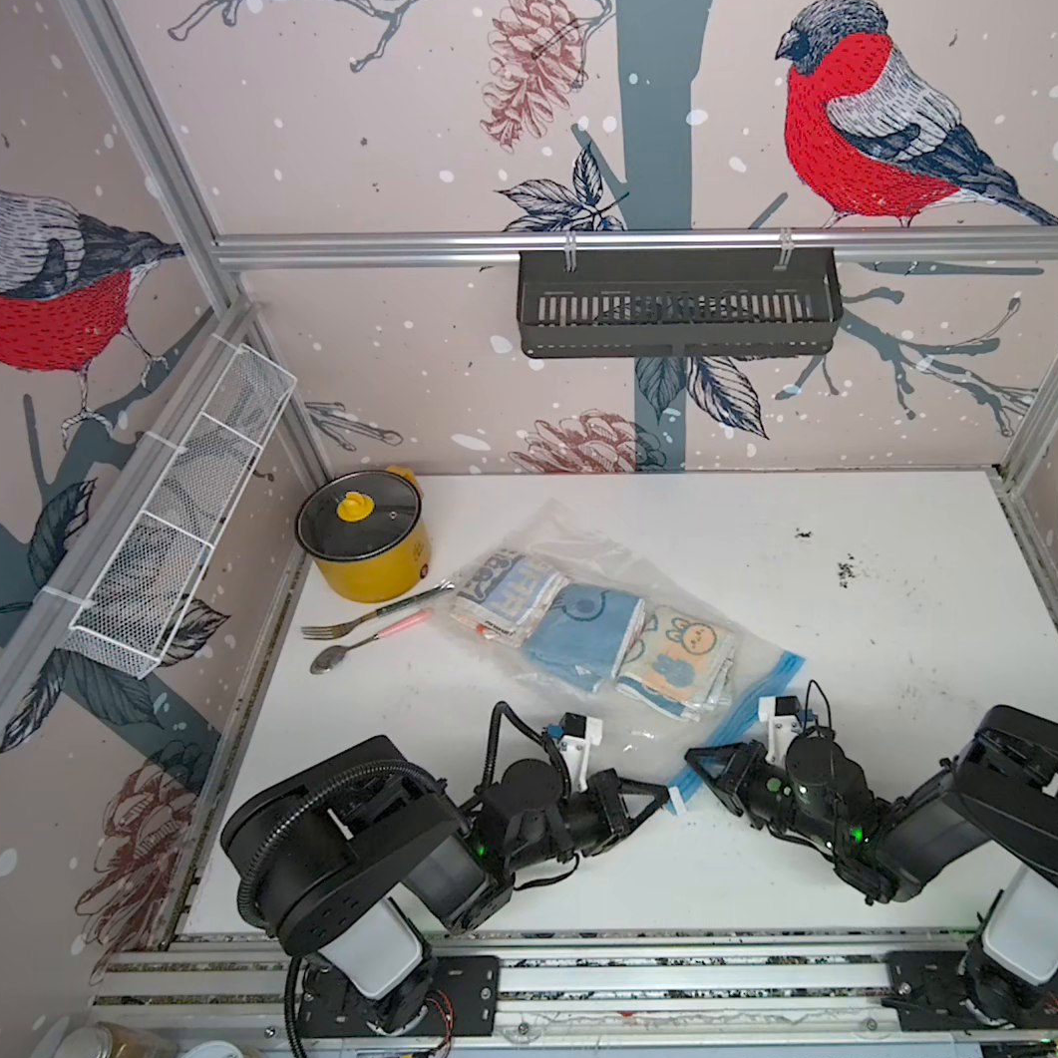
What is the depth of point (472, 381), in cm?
113.0
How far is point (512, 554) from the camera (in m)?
1.084
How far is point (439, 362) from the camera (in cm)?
110.8
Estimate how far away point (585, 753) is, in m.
0.804
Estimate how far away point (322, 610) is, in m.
1.057
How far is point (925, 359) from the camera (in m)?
1.114
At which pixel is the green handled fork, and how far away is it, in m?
(310, 629), 1.034 m
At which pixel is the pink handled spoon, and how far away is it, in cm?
(328, 658), 101.4 cm
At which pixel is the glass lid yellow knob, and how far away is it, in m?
(345, 516), 1.004 m
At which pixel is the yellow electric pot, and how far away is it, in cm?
(364, 529), 109.0 cm
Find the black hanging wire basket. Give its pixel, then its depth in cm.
(575, 303), 95.0 cm
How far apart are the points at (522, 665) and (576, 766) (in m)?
0.221
